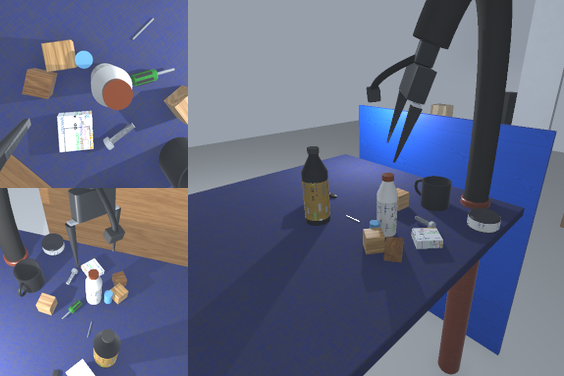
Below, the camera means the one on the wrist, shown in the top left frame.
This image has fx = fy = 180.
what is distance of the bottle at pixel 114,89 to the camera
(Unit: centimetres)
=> Roughly 17.7 cm from the viewpoint.
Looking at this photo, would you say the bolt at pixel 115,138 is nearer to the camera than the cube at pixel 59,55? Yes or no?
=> No.
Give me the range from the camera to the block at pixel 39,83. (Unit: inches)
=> 11.6 in.
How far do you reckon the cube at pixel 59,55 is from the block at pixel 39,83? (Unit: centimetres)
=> Best guess: 5.3 cm.
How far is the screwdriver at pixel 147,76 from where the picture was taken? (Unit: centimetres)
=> Maybe 31.3 cm.
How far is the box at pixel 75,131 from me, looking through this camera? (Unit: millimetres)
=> I'd estimate 329 mm.
